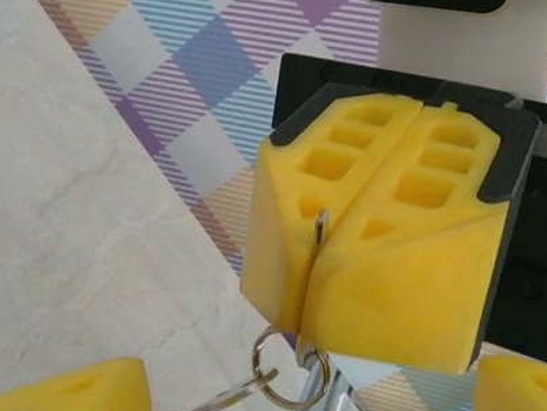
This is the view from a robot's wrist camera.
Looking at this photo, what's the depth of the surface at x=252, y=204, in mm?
~110 mm
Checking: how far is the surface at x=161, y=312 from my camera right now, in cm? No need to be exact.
~56 cm
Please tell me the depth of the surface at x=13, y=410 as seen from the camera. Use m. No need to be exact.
~0.07 m
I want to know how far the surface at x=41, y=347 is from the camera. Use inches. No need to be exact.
~17 in
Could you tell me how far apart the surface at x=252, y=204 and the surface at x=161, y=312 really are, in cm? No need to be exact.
~47 cm
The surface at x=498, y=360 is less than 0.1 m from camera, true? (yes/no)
yes
